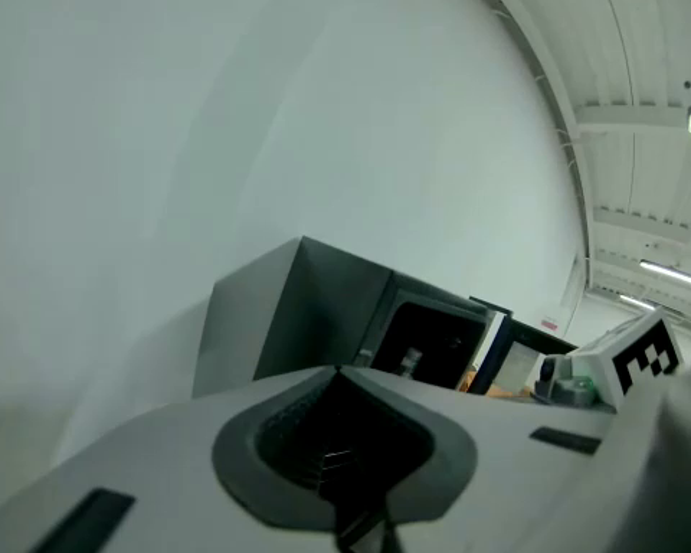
**Question:** Who is nearer to the camera, the fridge at 300,321 or the surface at 494,264?
**Answer:** Pretty sure it's the fridge at 300,321.

**Question:** Where along the depth axis is the surface at 225,150, counting from the camera? Round it.
**Answer:** 0.35 m.

**Question:** How far into the scene is the surface at 218,154, counting from the camera? Round it.
**Answer:** I'd say 0.35 m.

**Question:** please estimate depth for the surface at 497,248
Round it.
**Answer:** I'd estimate 1.04 m.

**Question:** Tell me the distance between the fridge at 300,321 and the surface at 494,264. Round it.
**Answer:** Straight line: 1.12 m.

**Question:** How far back from the lens is the surface at 174,401? Round it.
**Answer:** That's 0.44 m.

**Question:** What depth would a depth sensor at the camera report for the surface at 344,88? Round it.
**Answer:** Approximately 0.46 m.

